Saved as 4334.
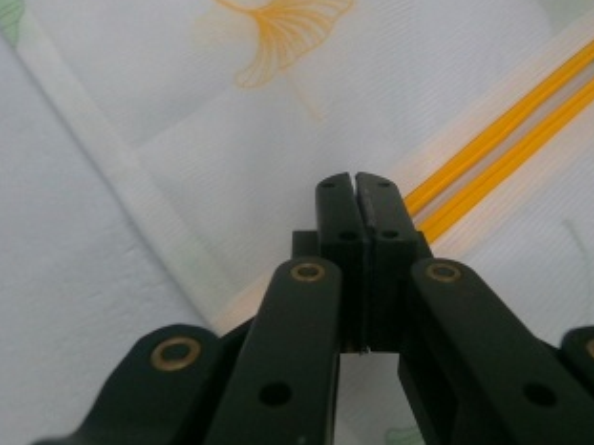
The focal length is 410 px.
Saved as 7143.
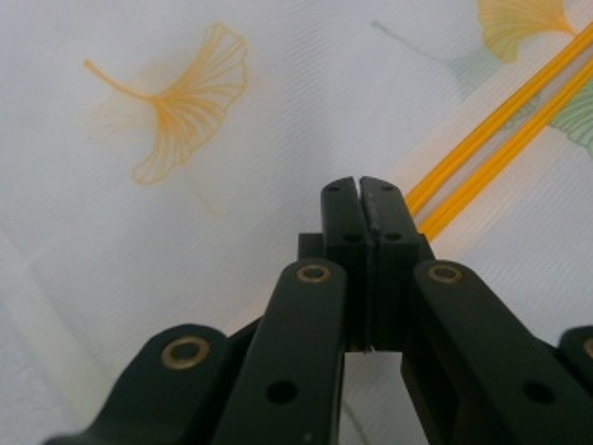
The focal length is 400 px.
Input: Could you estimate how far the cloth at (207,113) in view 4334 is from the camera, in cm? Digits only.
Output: 13.4
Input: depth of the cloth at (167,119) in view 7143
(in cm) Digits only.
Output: 13.3
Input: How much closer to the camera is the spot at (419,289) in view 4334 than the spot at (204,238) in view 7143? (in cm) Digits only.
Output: 5.4
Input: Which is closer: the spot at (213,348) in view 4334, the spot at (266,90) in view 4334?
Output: spot at (213,348) in view 4334
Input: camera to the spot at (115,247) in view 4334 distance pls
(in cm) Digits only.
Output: 12.6
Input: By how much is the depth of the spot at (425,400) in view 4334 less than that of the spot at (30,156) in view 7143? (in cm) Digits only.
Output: 6.4
